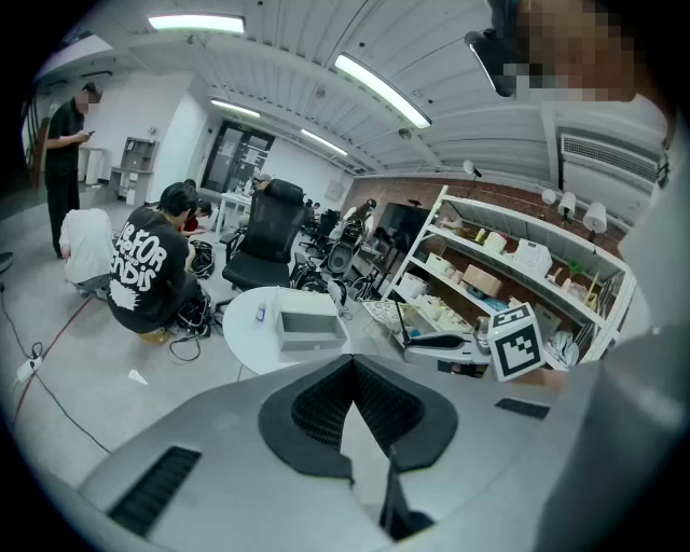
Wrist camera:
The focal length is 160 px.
Input: Is the surface at (x=356, y=162) less than 2 metres away from where the picture was taken?
Output: No
Input: i need the depth for the surface at (x=383, y=195)
Output: 3.63 metres
Input: The surface at (x=474, y=300) from the surface at (x=426, y=175), distance?
Output: 2.50 metres
